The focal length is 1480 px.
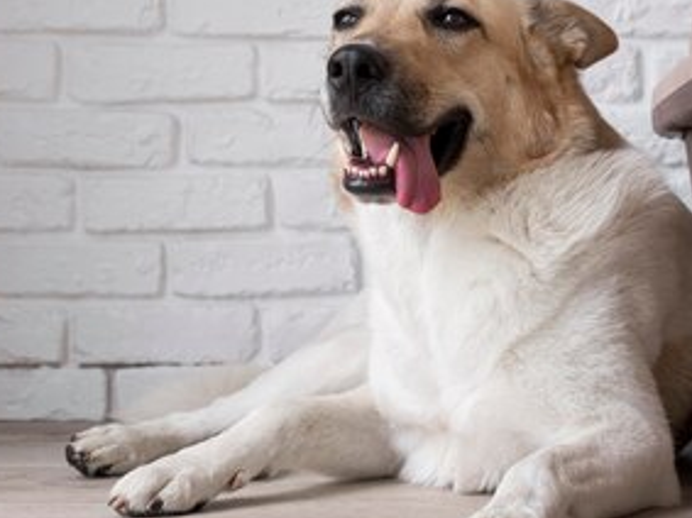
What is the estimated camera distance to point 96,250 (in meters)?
2.56

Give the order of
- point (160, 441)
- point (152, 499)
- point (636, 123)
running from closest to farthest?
point (152, 499), point (160, 441), point (636, 123)

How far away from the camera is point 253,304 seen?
2549mm

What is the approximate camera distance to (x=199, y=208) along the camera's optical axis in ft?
8.33

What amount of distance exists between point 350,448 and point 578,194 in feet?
1.45

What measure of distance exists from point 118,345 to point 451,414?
90cm

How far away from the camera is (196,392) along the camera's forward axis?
7.54 feet

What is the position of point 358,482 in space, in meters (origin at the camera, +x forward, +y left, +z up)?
(1.96, -0.02, -0.29)

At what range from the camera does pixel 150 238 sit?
8.39 feet

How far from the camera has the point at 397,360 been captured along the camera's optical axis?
6.37ft

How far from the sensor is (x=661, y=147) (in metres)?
2.49

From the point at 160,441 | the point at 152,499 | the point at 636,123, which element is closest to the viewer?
the point at 152,499

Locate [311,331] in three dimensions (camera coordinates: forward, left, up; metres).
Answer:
(2.56, 0.06, -0.12)

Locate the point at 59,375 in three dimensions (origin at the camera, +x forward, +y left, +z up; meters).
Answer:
(2.59, 0.48, -0.20)

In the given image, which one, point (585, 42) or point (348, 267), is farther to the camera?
point (348, 267)

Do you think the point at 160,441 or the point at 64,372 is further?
the point at 64,372

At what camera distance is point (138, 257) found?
2.56m

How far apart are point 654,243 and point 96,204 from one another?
105 centimetres

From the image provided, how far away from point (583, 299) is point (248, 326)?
88cm

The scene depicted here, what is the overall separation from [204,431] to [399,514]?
1.66ft

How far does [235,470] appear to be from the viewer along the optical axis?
178 centimetres

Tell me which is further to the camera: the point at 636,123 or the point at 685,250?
the point at 636,123

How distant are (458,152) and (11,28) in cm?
103
